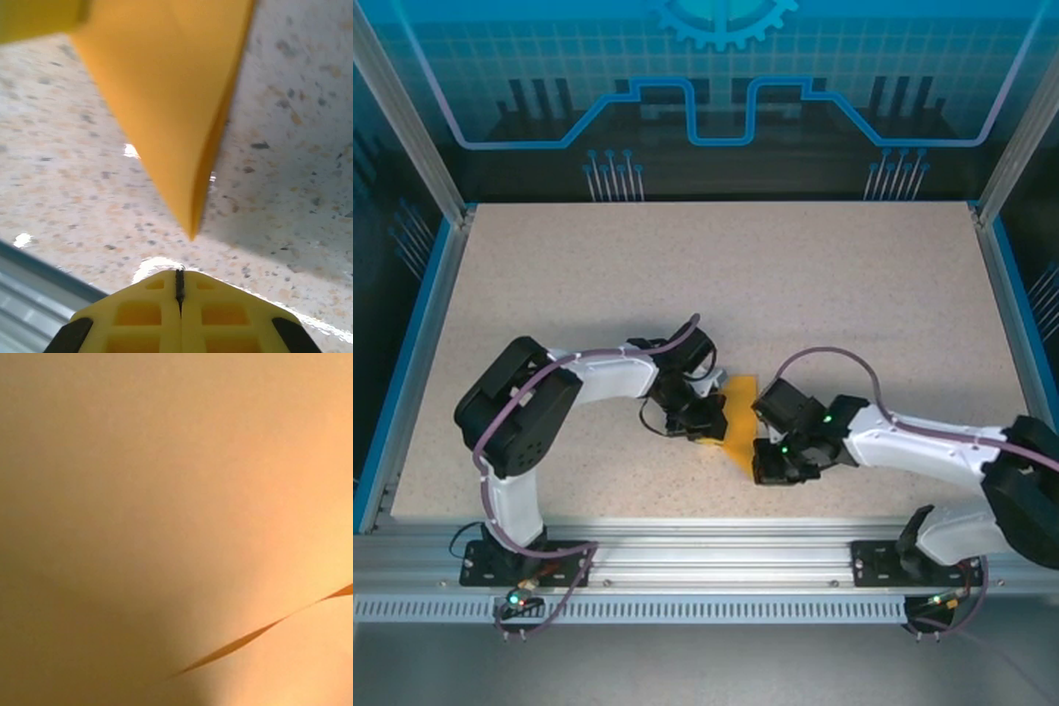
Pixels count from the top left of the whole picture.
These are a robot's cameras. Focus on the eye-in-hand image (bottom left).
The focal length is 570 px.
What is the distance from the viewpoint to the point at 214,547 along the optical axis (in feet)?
0.24

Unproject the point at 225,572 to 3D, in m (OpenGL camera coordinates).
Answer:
(0.007, -0.006, -0.075)

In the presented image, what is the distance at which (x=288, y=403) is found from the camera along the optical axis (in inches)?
2.69

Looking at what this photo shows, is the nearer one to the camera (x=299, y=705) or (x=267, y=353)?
(x=267, y=353)

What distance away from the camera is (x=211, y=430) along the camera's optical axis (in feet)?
0.21

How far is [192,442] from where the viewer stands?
6.3 centimetres

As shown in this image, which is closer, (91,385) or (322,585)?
(91,385)

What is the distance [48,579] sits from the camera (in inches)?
2.37

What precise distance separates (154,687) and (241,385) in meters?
0.04

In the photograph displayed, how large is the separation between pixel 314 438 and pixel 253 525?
14 mm

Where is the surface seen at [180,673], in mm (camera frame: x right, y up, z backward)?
(1, -20, -78)

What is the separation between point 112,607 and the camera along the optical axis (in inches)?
2.62

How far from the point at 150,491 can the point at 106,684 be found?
2.6cm

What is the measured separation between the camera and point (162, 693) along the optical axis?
78mm

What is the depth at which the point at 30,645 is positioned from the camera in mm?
62

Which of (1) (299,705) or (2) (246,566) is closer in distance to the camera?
(2) (246,566)
